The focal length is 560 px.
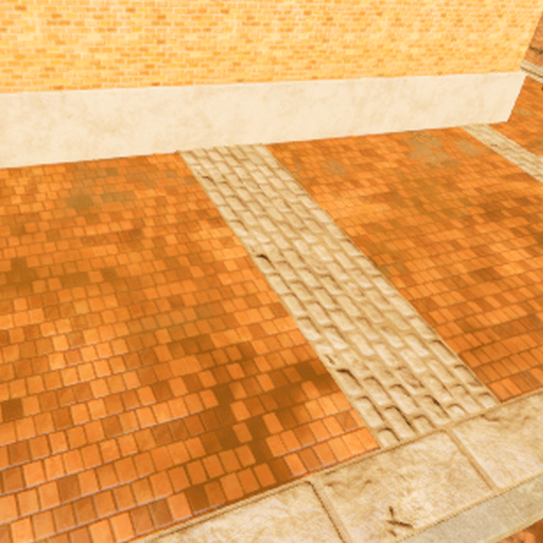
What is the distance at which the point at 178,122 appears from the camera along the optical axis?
747 cm

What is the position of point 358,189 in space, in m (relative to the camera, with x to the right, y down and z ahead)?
(1.17, -1.09, 7.55)

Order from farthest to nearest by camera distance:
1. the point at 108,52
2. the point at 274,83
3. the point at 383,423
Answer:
the point at 274,83
the point at 108,52
the point at 383,423

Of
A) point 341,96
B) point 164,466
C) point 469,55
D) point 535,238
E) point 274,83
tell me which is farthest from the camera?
point 469,55

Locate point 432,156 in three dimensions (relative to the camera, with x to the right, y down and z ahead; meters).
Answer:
(2.49, -1.77, 8.70)

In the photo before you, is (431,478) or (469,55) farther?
(469,55)

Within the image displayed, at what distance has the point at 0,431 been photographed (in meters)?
4.07

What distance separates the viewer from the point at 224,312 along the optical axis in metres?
5.34

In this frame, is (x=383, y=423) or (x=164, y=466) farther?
(x=383, y=423)

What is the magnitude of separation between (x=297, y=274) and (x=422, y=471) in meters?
2.41

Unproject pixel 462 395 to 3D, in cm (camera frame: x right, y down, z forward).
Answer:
(167, 109, 487)

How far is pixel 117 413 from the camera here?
170 inches

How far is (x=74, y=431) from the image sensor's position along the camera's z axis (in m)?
4.14

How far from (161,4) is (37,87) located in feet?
5.62

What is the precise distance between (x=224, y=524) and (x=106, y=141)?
16.8ft

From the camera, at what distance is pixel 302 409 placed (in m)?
4.55

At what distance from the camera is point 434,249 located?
6.66 m

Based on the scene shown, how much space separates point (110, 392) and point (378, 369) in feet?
7.50

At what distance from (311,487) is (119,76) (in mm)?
5284

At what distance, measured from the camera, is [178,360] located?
15.7ft

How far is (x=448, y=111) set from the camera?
373 inches

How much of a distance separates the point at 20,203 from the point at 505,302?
17.8ft

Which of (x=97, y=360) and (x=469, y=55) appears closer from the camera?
(x=97, y=360)
